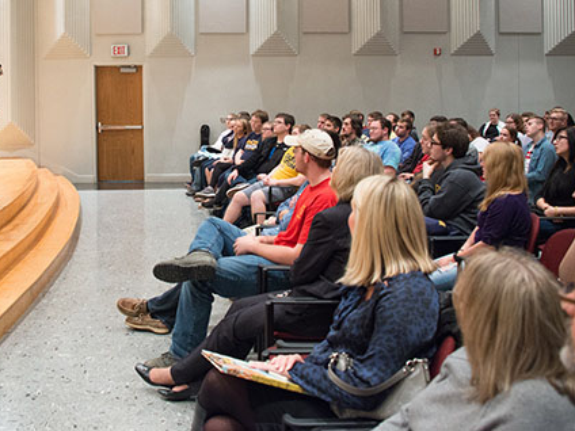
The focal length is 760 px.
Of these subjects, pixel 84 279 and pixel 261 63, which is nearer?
pixel 84 279

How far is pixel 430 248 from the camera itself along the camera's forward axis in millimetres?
4068

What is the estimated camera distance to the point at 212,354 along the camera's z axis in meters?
2.45

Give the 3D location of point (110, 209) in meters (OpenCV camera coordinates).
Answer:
(-2.22, -0.08, 9.45)

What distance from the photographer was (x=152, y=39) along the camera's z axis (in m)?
13.1

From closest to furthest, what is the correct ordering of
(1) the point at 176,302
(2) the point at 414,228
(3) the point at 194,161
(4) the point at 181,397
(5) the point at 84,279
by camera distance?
(2) the point at 414,228, (4) the point at 181,397, (1) the point at 176,302, (5) the point at 84,279, (3) the point at 194,161

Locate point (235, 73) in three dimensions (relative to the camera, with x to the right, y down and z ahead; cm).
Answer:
(-92, -250, 1340)

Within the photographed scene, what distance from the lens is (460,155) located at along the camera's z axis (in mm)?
4958

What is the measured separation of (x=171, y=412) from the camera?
3.13 m

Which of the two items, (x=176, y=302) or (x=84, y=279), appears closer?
(x=176, y=302)

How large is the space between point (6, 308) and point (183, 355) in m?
1.26

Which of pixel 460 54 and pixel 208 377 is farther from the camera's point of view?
pixel 460 54

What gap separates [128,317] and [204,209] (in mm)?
5165

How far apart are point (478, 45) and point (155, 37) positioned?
18.8 ft

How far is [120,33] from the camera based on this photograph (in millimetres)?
13021

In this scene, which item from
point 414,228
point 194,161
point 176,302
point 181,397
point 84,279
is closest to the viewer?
point 414,228

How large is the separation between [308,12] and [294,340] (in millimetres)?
11079

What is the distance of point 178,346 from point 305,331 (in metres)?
0.83

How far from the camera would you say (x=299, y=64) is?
44.2 feet

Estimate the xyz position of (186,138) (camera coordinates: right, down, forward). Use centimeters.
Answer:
(-180, -136, 1346)

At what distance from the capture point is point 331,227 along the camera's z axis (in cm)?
299

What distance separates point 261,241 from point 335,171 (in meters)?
0.81

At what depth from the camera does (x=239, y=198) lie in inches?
269
